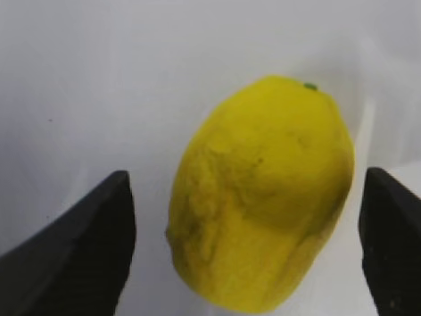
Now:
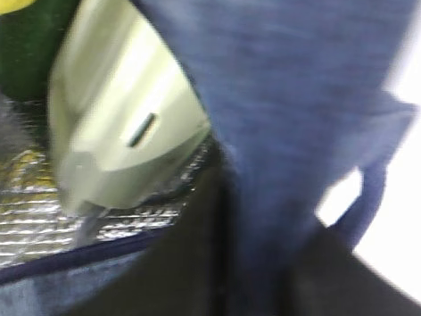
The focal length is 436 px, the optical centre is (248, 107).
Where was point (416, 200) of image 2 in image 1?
out of view
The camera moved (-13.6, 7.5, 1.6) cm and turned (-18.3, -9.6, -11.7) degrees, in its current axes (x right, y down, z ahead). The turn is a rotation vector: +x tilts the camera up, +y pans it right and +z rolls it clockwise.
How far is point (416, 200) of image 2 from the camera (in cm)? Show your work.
Same point in image 1: out of view, so can't triangulate
Depth ≈ 22.7 cm
